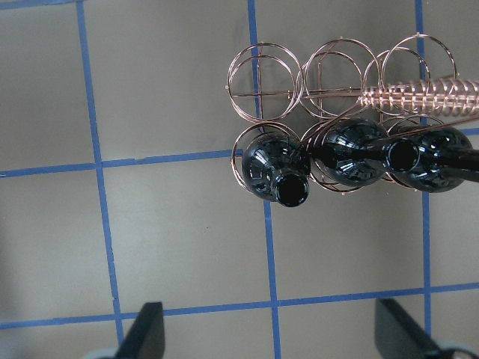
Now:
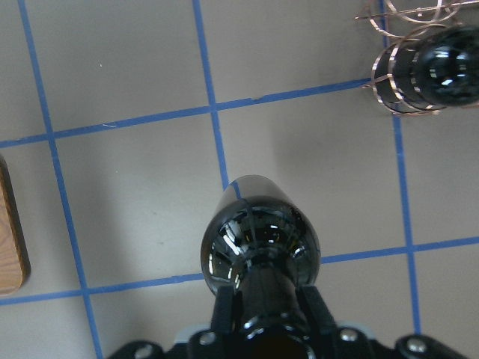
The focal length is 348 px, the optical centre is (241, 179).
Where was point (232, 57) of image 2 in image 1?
[118, 120]
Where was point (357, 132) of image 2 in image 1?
[230, 196]
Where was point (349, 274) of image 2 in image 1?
[220, 324]
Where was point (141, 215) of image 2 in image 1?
[26, 260]
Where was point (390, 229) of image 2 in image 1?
[257, 285]
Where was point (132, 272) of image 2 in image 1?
[16, 312]
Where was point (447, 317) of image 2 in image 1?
out of view
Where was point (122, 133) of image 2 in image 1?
[11, 181]
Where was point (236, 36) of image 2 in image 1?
[123, 101]
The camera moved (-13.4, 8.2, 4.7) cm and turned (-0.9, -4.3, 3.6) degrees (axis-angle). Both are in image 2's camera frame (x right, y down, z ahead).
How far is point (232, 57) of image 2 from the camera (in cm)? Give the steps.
Same point in image 1: (118, 120)
Lens distortion: small
Corrected for the turn = (118, 120) rotated by (0.9, 4.3, -3.6) degrees = (143, 123)
Disparity in x = 143 - 232 = -89 px
Pixels from centre = 143 - 241 = -98 px
Depth = (focal length × move right - pixels from centre × move ahead) / disparity = (348 × (-13.4) - (-98) × 4.7) / (-89) = (-4663.2 - (-460.6)) / (-89) = -4202.6 / (-89) = 47.2 cm
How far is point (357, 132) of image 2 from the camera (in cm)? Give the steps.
Same point in image 1: (230, 196)
Lens distortion: small
Corrected for the turn = (230, 196) rotated by (0.9, 4.3, -3.6) degrees = (257, 190)
Disparity in x = 257 - 357 = -100 px
Pixels from centre = 257 - 241 = 16 px
Depth = (focal length × move right - pixels from centre × move ahead) / disparity = (348 × (-13.4) - 16 × 4.7) / (-100) = (-4663.2 - 75.2) / (-100) = -4738.4 / (-100) = 47.4 cm
